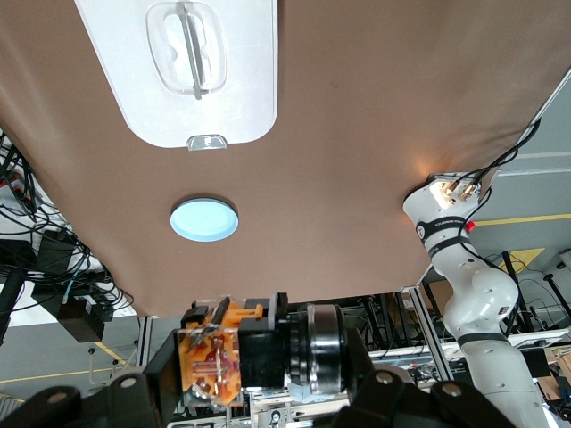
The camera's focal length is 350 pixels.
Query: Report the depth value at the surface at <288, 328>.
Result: 134 millimeters.
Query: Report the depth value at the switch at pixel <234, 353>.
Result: 130 millimeters.
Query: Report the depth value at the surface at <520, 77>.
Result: 739 millimeters.
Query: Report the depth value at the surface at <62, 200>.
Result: 858 millimeters.
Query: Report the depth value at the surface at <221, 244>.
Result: 1100 millimeters.
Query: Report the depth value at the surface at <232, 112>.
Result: 544 millimeters.
